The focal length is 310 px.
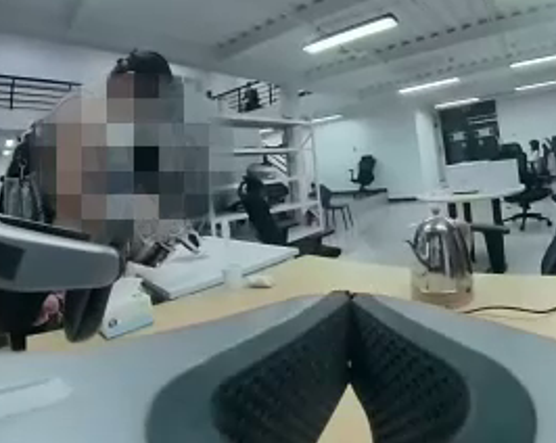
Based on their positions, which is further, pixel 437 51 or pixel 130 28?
pixel 437 51

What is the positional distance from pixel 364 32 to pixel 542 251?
2.93 metres

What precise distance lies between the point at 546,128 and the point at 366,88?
313.8cm

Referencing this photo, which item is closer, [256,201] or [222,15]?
[256,201]

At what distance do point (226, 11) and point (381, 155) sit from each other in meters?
3.39

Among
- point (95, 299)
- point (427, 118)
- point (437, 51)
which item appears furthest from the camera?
point (427, 118)

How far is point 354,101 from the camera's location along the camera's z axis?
4949 mm

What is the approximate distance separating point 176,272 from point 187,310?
14.63 inches

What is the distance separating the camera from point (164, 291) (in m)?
1.08

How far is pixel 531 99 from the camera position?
12.239 feet

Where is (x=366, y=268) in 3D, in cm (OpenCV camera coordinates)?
(29.5, 16.8, 106.8)

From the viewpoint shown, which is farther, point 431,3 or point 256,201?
point 431,3

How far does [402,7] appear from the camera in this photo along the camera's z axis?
9.200ft

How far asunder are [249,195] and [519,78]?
466.7 cm

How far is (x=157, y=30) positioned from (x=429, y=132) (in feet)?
14.24

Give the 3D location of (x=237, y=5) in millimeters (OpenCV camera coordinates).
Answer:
(-524, -2175, 2818)

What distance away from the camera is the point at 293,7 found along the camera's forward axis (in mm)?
2861

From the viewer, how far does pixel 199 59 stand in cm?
381.9

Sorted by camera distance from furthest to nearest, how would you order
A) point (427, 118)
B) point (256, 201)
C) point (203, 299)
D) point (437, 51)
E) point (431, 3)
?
1. point (427, 118)
2. point (437, 51)
3. point (431, 3)
4. point (256, 201)
5. point (203, 299)

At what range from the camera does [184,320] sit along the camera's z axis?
854mm

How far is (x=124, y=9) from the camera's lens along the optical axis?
8.973 ft

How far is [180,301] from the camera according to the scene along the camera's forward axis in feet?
3.27

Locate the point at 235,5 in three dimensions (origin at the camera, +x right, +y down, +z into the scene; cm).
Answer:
(-54.2, -215.9, 279.9)
